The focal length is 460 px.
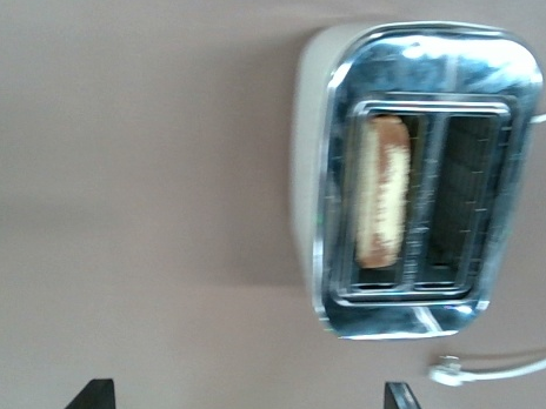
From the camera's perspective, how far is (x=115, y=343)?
1.875 feet

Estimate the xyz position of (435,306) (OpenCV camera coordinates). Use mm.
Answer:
(135, 84, 368)

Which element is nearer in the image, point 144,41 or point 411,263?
point 411,263

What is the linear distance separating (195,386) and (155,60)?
0.415 meters

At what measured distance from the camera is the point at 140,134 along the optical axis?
0.482 metres

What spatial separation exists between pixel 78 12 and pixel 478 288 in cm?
43.7

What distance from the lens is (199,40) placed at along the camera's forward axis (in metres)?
0.454

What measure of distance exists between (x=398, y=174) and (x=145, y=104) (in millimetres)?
281

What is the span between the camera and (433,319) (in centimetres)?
37.4

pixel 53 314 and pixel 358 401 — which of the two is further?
pixel 358 401

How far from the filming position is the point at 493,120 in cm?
31.8

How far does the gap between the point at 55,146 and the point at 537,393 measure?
28.92 inches

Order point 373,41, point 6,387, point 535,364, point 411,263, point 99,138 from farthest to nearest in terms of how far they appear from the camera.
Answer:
point 535,364 > point 6,387 > point 99,138 > point 411,263 > point 373,41

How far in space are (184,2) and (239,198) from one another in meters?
0.204

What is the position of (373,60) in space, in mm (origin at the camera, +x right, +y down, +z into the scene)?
(64, -92, 293)

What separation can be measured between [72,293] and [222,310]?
0.591 ft

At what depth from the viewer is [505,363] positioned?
633 mm

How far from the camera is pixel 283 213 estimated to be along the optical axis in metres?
0.525

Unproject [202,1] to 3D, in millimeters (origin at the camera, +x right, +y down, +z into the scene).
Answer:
(-66, -193, 442)

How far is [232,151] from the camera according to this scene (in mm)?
495

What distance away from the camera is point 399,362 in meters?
0.619

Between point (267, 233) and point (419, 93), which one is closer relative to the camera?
point (419, 93)

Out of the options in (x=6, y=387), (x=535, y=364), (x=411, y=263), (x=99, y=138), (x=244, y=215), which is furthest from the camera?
(x=535, y=364)
